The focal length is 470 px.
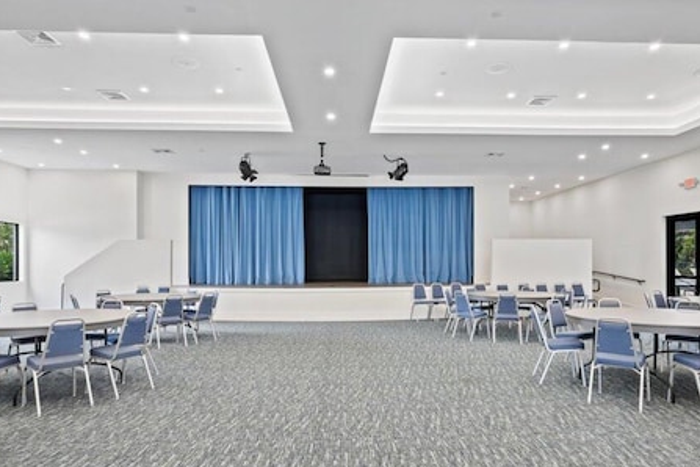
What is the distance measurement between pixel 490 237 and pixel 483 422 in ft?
37.4

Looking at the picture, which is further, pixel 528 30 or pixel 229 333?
pixel 229 333

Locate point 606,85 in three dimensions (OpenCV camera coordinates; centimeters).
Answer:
(426, -243, 792)

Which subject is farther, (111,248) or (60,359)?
(111,248)

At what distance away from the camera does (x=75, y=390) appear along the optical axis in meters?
5.43

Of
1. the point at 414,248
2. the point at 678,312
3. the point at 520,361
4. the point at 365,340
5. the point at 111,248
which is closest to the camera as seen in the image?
the point at 678,312

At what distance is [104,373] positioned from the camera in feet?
20.9

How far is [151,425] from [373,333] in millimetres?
6097

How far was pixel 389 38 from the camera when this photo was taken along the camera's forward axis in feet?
17.7

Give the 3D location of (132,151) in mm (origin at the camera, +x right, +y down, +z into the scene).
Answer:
(-4883, -1824, 10878)

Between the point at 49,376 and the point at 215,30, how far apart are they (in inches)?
190

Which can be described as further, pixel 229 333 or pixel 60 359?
pixel 229 333

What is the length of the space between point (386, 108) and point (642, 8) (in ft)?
16.5

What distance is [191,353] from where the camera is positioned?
25.4 ft

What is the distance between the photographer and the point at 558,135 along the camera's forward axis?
9.43 metres

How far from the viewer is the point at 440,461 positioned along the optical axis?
11.3 feet

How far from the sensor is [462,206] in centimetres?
1540

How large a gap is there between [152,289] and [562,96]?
10.9 metres

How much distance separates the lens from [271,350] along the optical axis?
800 centimetres

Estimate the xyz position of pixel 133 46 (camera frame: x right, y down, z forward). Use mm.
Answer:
(-2849, -2457, 6473)

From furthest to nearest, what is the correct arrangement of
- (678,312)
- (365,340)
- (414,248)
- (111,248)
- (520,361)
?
(414,248) > (111,248) > (365,340) > (520,361) > (678,312)

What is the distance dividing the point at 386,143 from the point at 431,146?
1.01 meters

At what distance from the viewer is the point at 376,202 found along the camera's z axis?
15.3m
